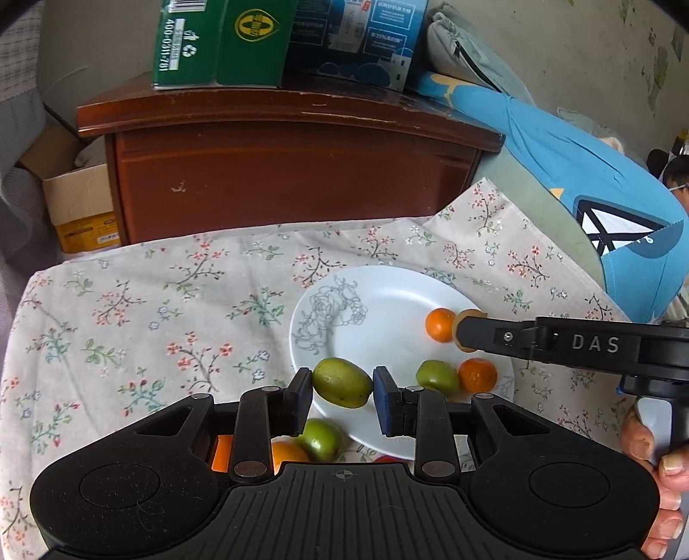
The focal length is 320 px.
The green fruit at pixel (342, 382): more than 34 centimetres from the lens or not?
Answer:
no
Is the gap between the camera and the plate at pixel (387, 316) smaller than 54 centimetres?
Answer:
yes
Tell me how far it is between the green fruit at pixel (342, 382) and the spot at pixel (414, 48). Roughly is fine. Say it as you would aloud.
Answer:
fifty-four centimetres
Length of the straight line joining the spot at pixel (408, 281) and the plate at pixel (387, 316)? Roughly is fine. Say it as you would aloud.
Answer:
six centimetres
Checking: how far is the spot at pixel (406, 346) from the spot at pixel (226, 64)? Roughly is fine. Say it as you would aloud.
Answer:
twenty-nine centimetres
